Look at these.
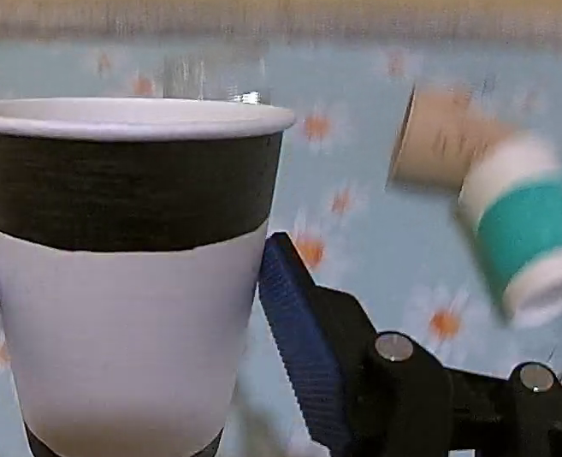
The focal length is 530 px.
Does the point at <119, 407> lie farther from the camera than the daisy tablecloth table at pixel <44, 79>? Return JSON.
{"answer": false}

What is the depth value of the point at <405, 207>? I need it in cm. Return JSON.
{"answer_cm": 37.3}

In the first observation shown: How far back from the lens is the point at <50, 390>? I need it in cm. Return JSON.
{"answer_cm": 10.2}

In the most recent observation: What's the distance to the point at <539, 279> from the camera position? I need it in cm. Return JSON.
{"answer_cm": 26.9}

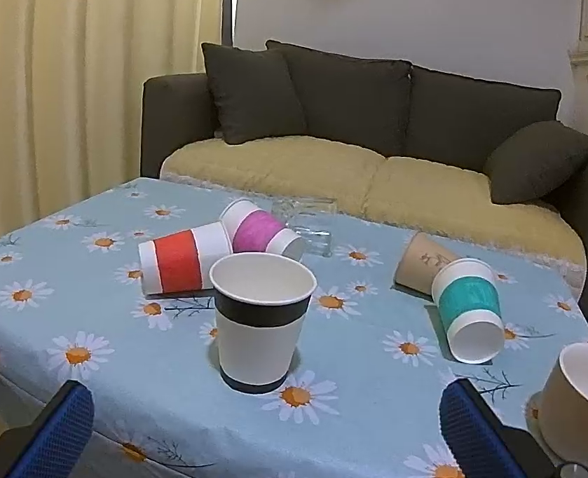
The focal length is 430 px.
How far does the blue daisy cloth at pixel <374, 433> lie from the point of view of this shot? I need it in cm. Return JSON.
{"answer_cm": 28.9}

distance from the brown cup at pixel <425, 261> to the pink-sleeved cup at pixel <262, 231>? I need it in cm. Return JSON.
{"answer_cm": 18.7}

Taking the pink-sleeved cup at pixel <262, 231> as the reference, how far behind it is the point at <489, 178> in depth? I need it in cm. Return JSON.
{"answer_cm": 73.9}

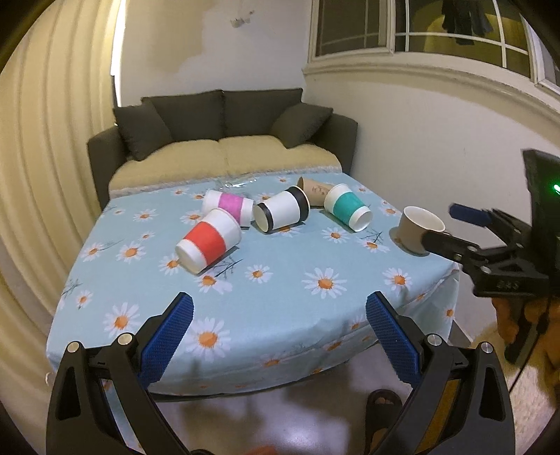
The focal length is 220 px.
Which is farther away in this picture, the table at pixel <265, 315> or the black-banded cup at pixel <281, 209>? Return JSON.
{"answer": "black-banded cup"}

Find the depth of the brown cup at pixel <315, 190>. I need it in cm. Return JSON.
{"answer_cm": 47.4}

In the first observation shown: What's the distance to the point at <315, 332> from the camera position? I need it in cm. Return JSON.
{"answer_cm": 9.3}

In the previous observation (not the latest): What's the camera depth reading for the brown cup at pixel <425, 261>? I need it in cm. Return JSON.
{"answer_cm": 47.3}

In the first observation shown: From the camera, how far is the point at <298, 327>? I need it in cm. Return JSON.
{"answer_cm": 10.2}

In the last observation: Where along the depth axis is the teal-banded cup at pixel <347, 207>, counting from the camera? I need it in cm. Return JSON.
{"answer_cm": 42.3}

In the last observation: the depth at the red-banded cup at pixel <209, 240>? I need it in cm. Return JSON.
{"answer_cm": 30.2}

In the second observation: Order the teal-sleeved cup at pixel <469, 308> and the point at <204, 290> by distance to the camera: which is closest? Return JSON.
{"answer": "teal-sleeved cup at pixel <469, 308>"}

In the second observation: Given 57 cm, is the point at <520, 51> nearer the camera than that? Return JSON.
{"answer": false}

